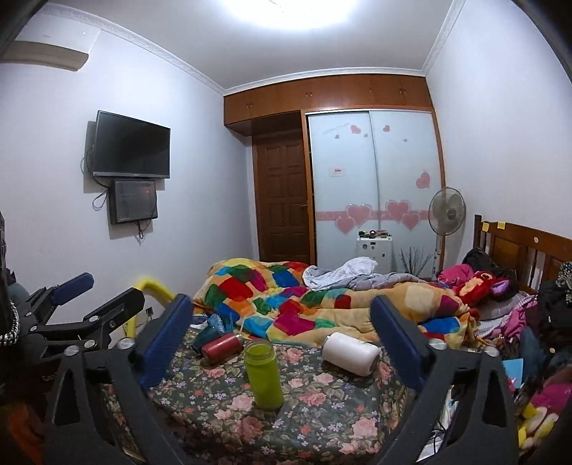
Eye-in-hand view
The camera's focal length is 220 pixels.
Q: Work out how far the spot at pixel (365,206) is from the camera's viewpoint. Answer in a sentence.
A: Its depth is about 2.25 m.
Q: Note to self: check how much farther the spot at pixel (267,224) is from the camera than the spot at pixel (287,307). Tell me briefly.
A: 2.32 m farther.
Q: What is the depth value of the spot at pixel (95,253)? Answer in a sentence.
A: That's 1.05 m.
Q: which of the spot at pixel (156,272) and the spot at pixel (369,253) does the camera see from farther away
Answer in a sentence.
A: The more distant is the spot at pixel (369,253).
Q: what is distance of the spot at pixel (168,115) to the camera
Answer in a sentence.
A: I'd say 1.61 m.
